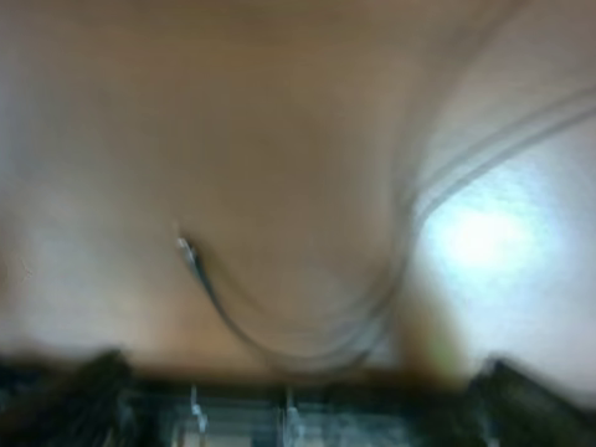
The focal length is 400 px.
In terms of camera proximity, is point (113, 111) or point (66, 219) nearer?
point (113, 111)

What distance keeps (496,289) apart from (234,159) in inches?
7.94

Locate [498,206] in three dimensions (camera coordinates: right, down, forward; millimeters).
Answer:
(123, -10, 243)

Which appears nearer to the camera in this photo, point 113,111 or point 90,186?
point 113,111

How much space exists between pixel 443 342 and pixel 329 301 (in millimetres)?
101

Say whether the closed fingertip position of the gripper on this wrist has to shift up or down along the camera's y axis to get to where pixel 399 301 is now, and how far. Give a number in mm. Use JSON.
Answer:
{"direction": "down", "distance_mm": 21}

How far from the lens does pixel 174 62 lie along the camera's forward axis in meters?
0.200

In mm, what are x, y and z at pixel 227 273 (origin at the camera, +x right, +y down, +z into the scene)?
(-48, 34, 277)

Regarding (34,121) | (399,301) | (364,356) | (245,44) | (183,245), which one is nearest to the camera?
(245,44)

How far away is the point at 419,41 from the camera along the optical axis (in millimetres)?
192

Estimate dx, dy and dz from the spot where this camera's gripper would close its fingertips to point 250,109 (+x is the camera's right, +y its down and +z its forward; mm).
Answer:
(-27, -95, 118)

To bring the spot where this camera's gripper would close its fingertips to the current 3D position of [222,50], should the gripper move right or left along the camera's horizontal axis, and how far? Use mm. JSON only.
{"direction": "left", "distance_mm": 38}

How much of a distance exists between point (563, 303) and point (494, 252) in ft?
0.256

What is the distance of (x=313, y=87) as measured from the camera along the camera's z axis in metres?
0.206

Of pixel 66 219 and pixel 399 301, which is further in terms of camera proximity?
pixel 399 301

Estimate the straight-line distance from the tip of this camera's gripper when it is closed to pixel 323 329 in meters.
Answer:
0.217

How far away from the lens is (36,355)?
0.330m

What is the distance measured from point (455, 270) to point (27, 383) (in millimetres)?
356

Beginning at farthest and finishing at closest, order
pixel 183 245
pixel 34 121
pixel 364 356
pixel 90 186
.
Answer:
pixel 364 356
pixel 183 245
pixel 90 186
pixel 34 121

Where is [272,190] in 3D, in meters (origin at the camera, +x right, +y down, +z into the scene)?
(-0.015, -0.020, 0.240)

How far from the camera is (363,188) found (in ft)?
0.780

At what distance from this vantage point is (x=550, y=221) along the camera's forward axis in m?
0.248

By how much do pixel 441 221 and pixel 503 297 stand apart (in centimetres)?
8.7

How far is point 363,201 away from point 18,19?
198 mm

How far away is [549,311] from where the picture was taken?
292mm

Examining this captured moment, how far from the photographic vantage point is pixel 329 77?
0.665 ft

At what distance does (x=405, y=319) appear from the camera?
0.980 feet
